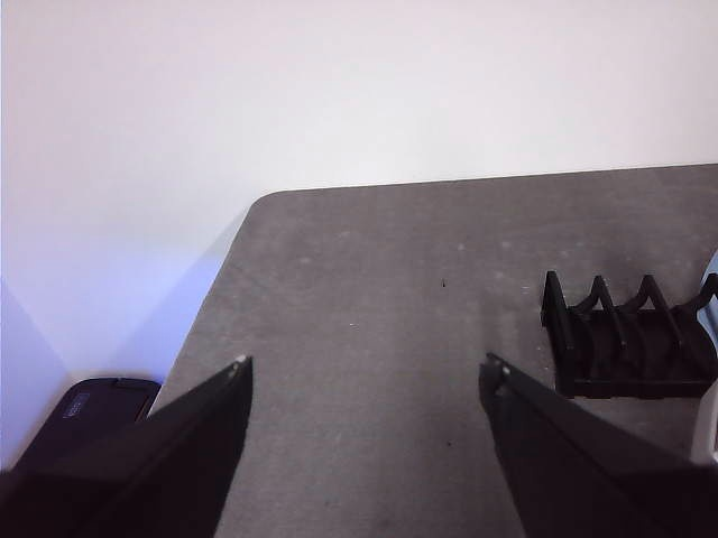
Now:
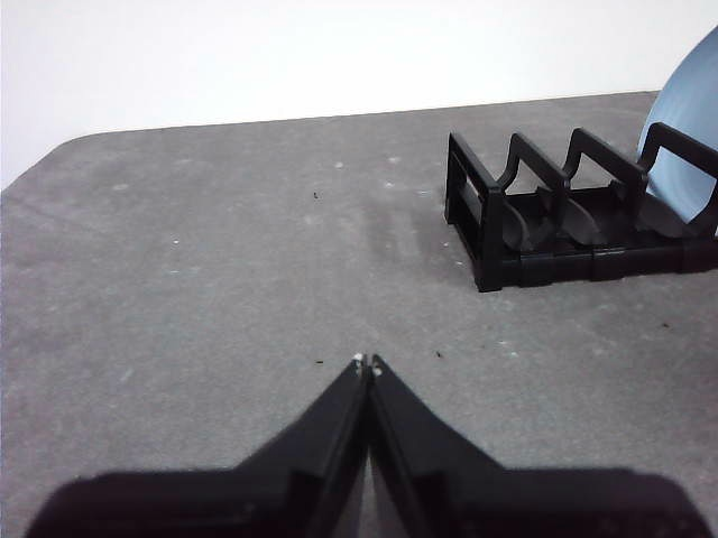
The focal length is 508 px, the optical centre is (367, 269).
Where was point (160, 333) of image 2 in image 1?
[353, 407]
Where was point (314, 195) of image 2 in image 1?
[443, 283]
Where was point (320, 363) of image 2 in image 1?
[450, 445]
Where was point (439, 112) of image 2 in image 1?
[549, 181]
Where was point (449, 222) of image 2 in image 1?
[543, 324]
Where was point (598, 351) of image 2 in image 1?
hidden
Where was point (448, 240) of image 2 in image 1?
[540, 343]
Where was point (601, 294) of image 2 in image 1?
[644, 411]
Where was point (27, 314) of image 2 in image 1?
[272, 380]
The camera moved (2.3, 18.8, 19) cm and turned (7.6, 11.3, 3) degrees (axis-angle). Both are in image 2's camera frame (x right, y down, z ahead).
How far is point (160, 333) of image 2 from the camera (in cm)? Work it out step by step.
In image 1: (353, 407)
Lens distortion: small
Corrected for the turn = (353, 407) rotated by (-7.6, -11.3, -3) degrees = (257, 491)
Parallax in y = 491 - 333 = 158 px
Pixels from centre = 491 - 269 = 222 px
Depth = (focal length * move down - pixels from centre * move ahead) / parallax = (508 * 18.8 - 222 * 19) / 158 = (9550.4 - 4218) / 158 = 5332.4 / 158 = 33.7 cm
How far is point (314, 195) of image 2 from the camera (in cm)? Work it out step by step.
In image 1: (443, 283)
Lens distortion: small
Corrected for the turn = (443, 283) rotated by (-7.6, -11.3, -3) degrees = (345, 349)
Parallax in y = 349 - 195 = 154 px
Pixels from centre = 349 - 269 = 80 px
Depth = (focal length * move down - pixels from centre * move ahead) / parallax = (508 * 18.8 - 80 * 19) / 154 = (9550.4 - 1520) / 154 = 8030.4 / 154 = 52.1 cm
